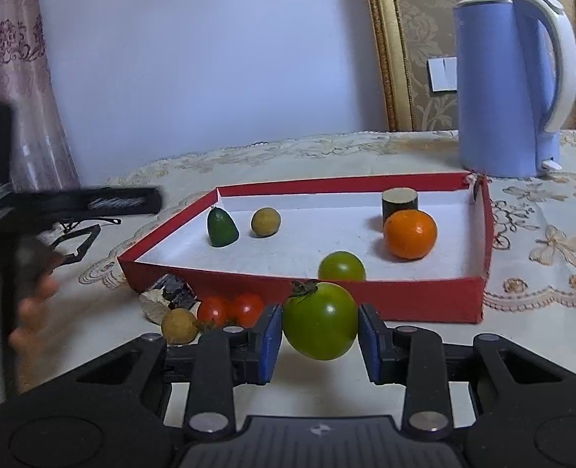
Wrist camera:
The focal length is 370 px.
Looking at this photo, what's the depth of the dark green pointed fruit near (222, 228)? 15.1 inches
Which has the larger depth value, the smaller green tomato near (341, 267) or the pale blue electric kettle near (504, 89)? The pale blue electric kettle
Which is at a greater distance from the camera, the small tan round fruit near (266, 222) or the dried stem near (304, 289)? The small tan round fruit
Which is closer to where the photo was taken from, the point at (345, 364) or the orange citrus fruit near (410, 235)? The point at (345, 364)
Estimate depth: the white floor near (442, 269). 10.6 inches
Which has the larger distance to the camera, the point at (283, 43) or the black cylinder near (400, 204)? The point at (283, 43)
